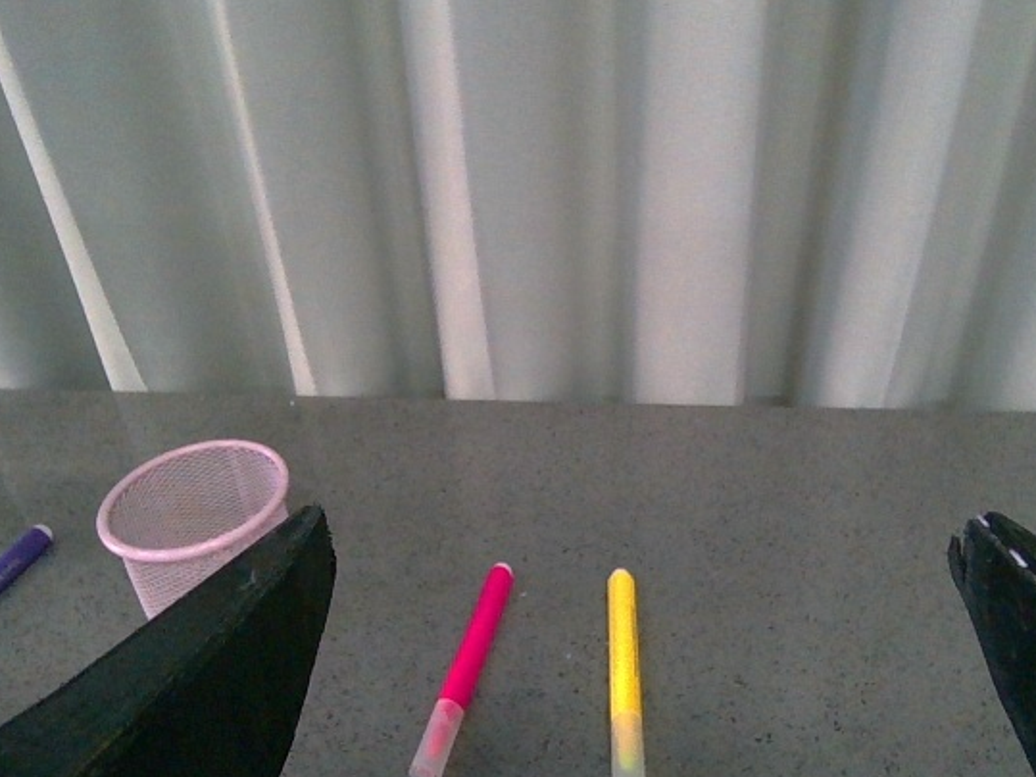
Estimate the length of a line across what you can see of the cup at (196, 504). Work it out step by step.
True size ≈ 9.1 cm
Edge pixels: (122, 559), (272, 449)
Apparent size = √((272 - 122)² + (559 - 449)²) = 186 px
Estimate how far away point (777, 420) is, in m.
0.627
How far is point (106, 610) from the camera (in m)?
0.454
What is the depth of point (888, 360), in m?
0.617
